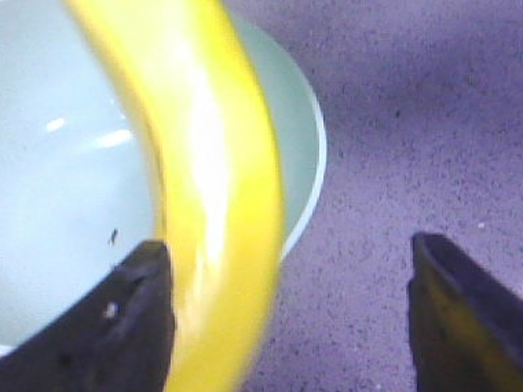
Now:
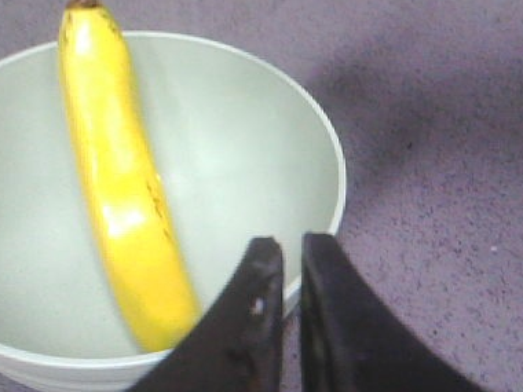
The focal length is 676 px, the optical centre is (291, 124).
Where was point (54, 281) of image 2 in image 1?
[18, 261]
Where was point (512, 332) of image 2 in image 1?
hidden
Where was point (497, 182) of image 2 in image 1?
[487, 154]
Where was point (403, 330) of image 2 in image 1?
on the gripper
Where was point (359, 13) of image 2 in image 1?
out of view
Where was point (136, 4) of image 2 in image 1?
out of view
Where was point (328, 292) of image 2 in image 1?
on the gripper
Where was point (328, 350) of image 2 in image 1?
on the gripper
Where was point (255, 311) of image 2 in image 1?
on the gripper
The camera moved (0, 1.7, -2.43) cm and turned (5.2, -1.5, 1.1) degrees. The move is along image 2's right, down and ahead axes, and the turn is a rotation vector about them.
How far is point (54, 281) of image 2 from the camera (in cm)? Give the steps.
Same point in image 1: (18, 261)
Lens distortion: small
With the camera's turn undone = (18, 261) rotated by (-5.2, 1.5, -1.1) degrees = (36, 330)
Parallax in y = 330 − 281 = 49 px
Pixels from centre = 330 − 124 = 206 px
Depth = (focal length × move down − pixels from centre × move ahead) ÷ parallax = (676 × 1.7 − 206 × (-2.43)) ÷ 49 = (1149.2 − (-500.58)) ÷ 49 = 1649.78 ÷ 49 = 33.7 cm
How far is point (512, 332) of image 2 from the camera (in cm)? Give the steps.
Same point in image 1: hidden, so can't triangulate
Depth by eye ≈ 36.5 cm
